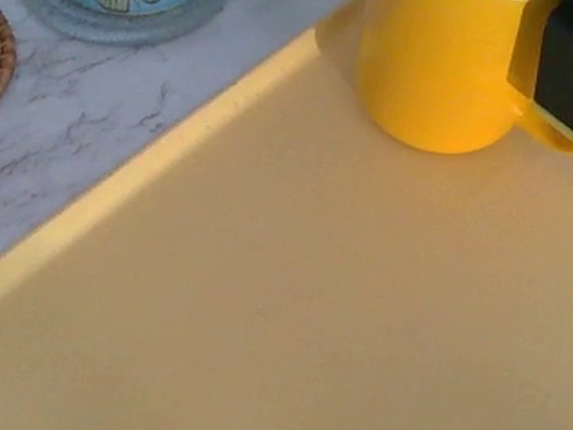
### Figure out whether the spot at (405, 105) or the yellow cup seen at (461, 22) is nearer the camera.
The yellow cup seen at (461, 22).

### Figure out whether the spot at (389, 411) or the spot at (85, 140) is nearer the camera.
The spot at (389, 411).

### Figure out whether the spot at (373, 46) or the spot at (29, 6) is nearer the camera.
The spot at (373, 46).

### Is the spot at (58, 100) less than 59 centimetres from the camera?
Yes.

